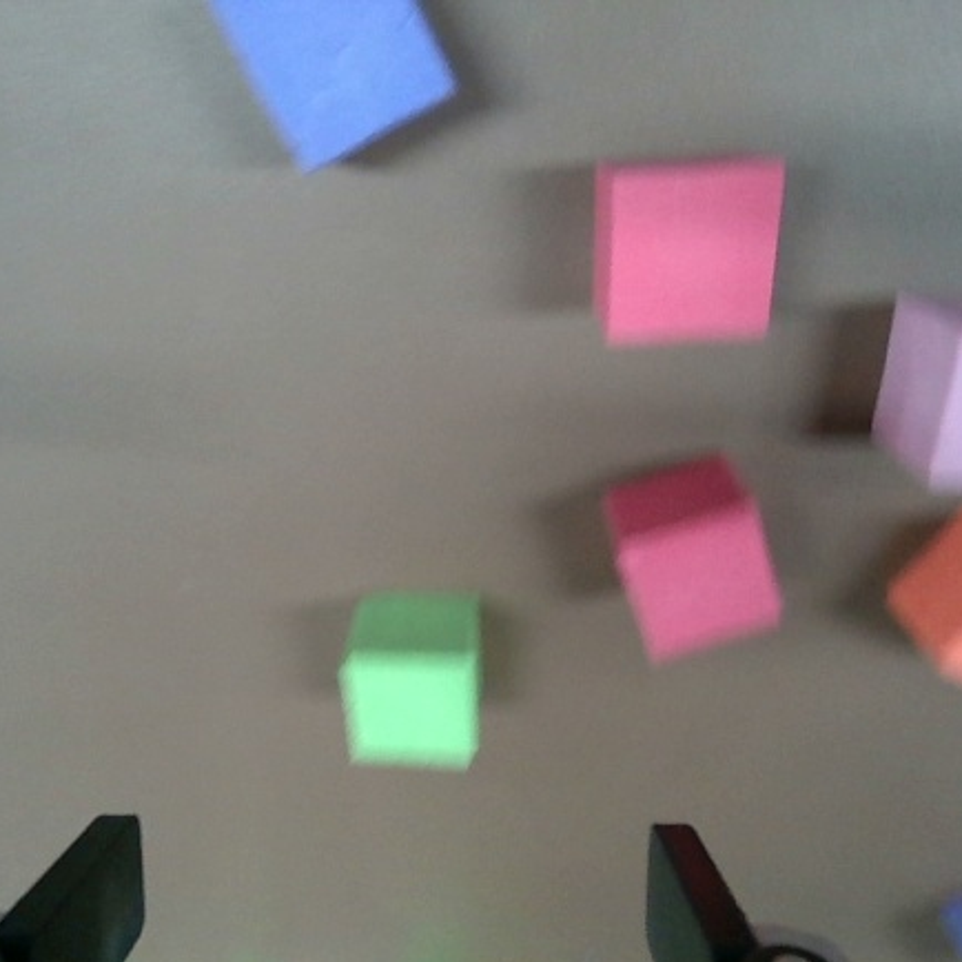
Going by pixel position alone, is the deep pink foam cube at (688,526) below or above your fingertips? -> above
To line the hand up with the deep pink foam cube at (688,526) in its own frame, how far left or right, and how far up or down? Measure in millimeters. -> 111 millimeters to the right, then 51 millimeters up
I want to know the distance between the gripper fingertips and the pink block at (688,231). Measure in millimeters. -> ~244 millimeters
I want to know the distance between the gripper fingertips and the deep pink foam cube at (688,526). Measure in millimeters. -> ~239 millimeters
